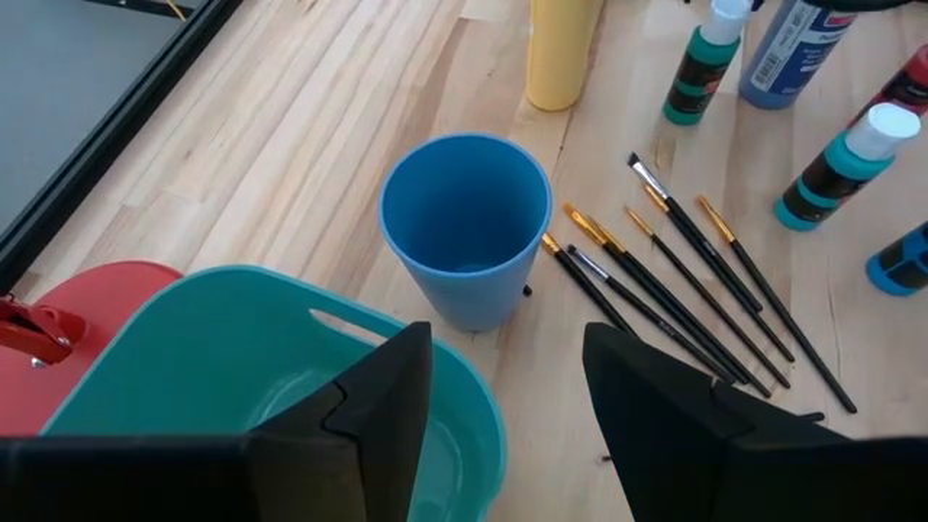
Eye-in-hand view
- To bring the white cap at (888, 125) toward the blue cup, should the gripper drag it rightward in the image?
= no
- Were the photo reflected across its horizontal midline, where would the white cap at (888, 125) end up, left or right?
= right
